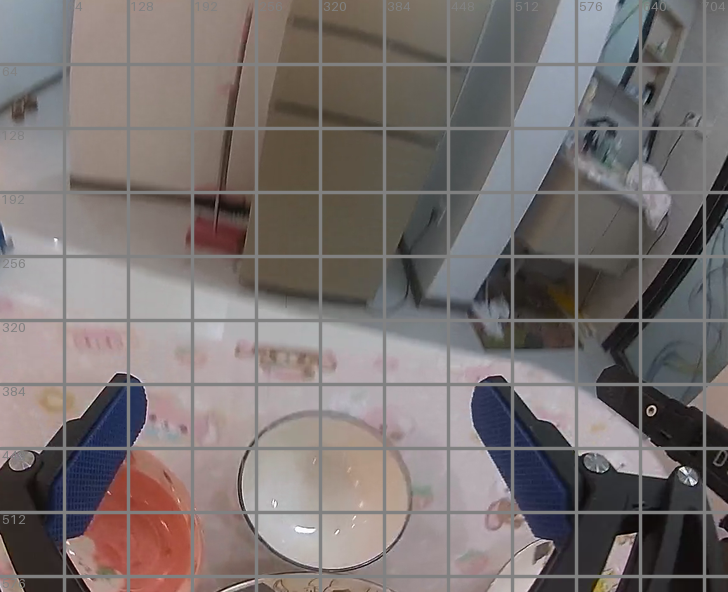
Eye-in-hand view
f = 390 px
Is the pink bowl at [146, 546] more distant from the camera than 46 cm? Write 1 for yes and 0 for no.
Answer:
0
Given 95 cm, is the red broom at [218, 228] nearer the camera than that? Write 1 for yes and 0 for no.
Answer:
0
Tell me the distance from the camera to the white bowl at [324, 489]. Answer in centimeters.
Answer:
27.5 cm
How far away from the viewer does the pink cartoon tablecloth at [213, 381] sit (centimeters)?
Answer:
32.3 cm
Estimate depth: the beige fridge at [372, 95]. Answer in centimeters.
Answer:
97.4 cm
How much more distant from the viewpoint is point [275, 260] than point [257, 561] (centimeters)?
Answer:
110.6 cm
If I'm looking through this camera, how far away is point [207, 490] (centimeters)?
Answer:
25.2 cm
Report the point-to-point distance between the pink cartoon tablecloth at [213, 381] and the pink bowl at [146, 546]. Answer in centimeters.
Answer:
16.2 cm
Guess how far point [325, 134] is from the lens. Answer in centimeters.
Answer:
103.2 cm
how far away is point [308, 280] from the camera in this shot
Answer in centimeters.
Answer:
141.3 cm
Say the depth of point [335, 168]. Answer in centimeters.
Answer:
111.5 cm
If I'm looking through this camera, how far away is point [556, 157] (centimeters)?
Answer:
134.1 cm
